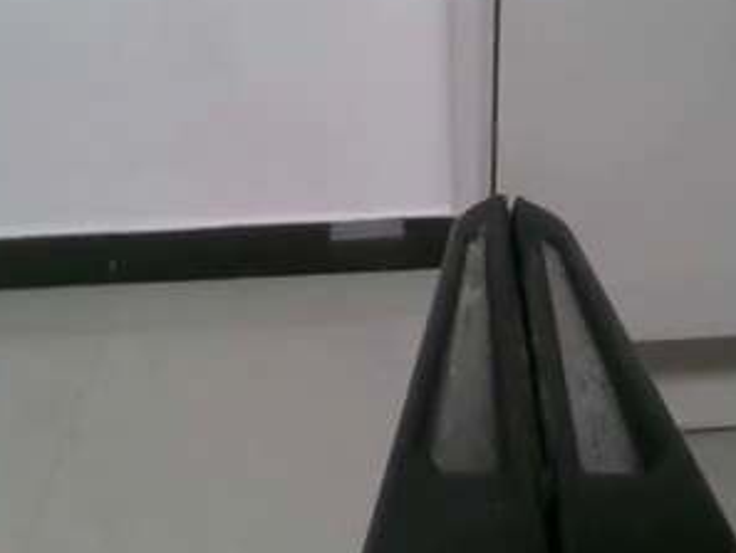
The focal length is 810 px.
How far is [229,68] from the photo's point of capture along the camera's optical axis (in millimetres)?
695

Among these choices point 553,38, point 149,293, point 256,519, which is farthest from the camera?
point 149,293

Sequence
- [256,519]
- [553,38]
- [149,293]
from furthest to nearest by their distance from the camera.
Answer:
[149,293] > [256,519] > [553,38]

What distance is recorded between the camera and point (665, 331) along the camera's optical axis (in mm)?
578

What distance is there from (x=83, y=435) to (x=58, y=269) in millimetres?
183

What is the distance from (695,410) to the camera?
666 mm

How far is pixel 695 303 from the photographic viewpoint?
1.844ft

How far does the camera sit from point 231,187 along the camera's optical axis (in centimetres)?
76.4

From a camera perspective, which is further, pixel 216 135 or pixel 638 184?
pixel 216 135

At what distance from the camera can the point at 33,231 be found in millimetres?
795

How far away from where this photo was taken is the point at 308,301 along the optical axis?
0.790 metres

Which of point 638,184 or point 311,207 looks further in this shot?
point 311,207

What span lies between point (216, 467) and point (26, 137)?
13.22 inches

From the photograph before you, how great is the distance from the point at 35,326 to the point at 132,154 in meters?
0.193

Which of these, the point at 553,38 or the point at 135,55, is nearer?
the point at 553,38

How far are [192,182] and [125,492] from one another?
0.910 ft

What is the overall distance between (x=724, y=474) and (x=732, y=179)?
10.79 inches

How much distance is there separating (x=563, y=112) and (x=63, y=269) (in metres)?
0.541

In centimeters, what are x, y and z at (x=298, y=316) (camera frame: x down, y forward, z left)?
(3.7, 77.9, 6.4)

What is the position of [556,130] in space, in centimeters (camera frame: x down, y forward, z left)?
(-8.6, 46.7, -11.1)

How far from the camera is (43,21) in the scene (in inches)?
26.54

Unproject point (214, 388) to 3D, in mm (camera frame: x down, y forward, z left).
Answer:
(98, 730, 134)

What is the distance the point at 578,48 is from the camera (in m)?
0.435
